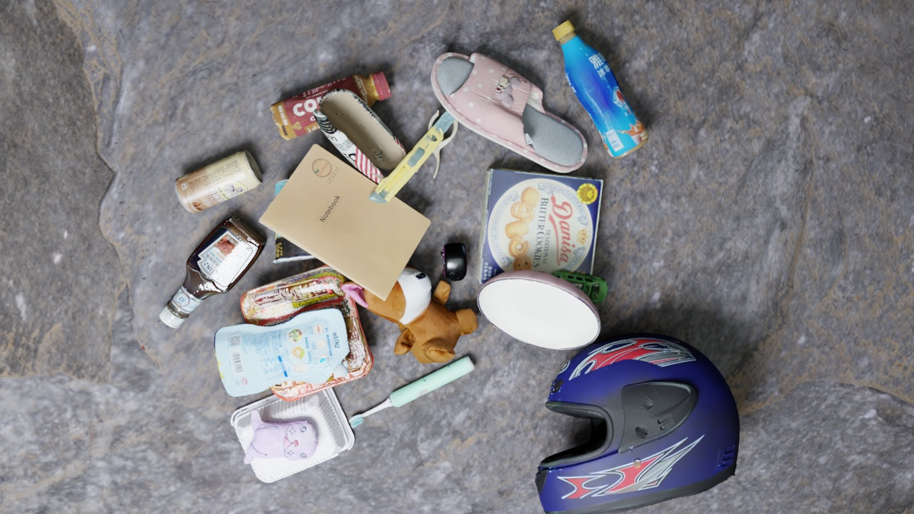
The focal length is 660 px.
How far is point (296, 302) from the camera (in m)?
0.977
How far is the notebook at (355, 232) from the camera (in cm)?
94.7
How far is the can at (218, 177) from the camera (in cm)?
98.2
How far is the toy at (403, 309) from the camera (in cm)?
100.4
